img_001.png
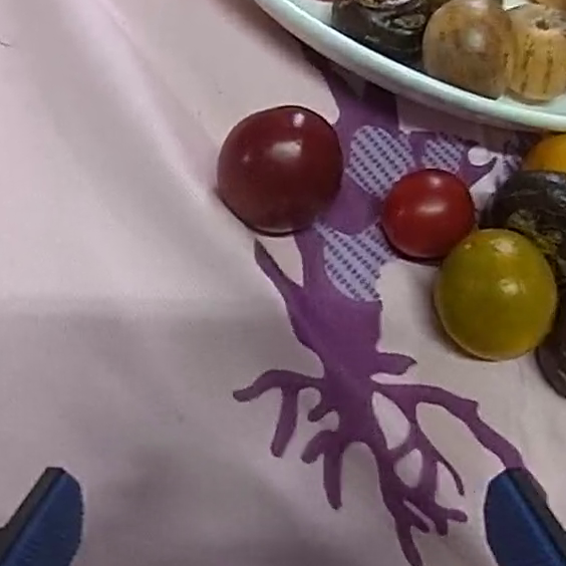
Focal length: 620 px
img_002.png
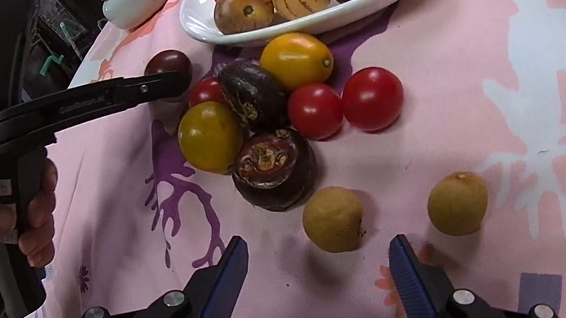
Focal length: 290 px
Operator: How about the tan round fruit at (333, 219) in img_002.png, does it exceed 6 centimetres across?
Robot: No.
